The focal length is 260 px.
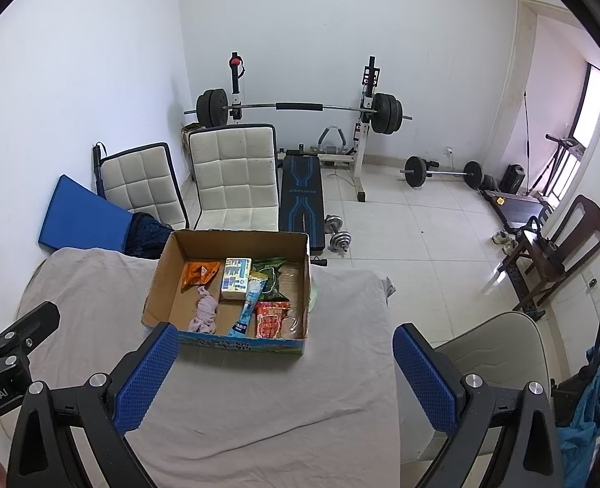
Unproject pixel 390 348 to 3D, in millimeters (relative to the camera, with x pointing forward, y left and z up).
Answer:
(500, -196, -222)

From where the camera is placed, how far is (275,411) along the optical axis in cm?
40.9

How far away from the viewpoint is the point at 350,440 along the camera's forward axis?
37.2cm

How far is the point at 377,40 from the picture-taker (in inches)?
55.21

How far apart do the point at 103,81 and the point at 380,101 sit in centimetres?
163.8

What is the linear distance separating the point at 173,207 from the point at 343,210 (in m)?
1.161

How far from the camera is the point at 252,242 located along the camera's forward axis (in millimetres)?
580

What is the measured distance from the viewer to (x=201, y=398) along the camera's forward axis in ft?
1.348

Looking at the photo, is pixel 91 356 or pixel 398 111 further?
pixel 398 111

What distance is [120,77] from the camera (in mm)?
856

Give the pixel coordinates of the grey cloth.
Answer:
(244, 405)

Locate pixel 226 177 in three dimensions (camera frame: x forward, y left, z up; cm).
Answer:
(110.1, 32.4, 29.8)

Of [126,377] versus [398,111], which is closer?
[126,377]

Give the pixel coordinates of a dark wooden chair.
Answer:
(558, 251)

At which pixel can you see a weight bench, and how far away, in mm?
(300, 197), 1650 mm

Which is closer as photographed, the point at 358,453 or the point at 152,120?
the point at 358,453

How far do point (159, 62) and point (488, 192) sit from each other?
301.2 centimetres

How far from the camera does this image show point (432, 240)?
1677 mm

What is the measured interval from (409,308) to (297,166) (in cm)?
123.0

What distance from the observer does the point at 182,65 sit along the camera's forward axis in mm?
1481
